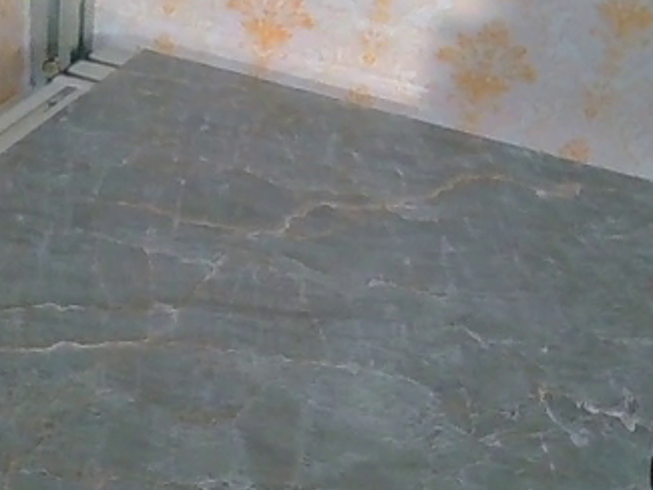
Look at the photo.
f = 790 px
The nearer to the camera, of pixel (43,320) and pixel (374,264), is pixel (43,320).
From the lens, pixel (434,189) is about 16.8 inches away.
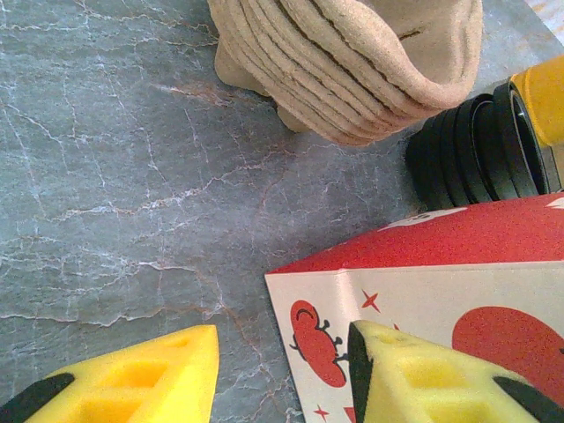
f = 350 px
The nearer to the camera, of pixel (185,407) and pixel (231,309), is pixel (185,407).
From the lens, pixel (189,200) is about 6.1 inches away.
